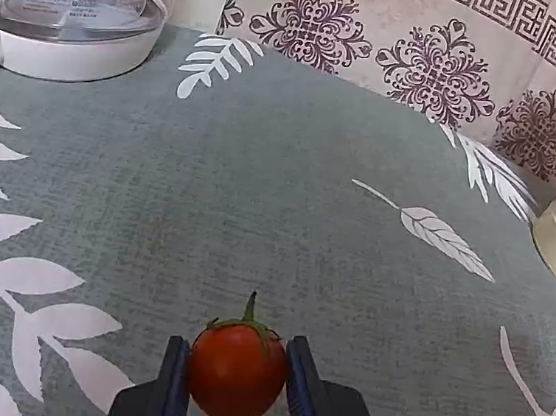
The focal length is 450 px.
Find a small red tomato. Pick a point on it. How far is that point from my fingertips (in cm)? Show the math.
Where the fingertips would meet: at (233, 355), depth ≈ 13.1 cm
Small red tomato: at (237, 358), depth ≈ 11.0 cm
Ahead = object depth - fingertip depth = 11.0 - 13.1 = -2.1 cm
Right of the fingertips ≈ 0.1 cm
Down from the fingertips ≈ -0.4 cm
Total distance = √(ahead² + right² + down²) = √((-2.1)² + 0.1² + (-0.4)²) = 2.1 cm
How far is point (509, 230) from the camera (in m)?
0.331
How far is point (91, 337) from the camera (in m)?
0.155
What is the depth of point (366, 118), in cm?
36.9
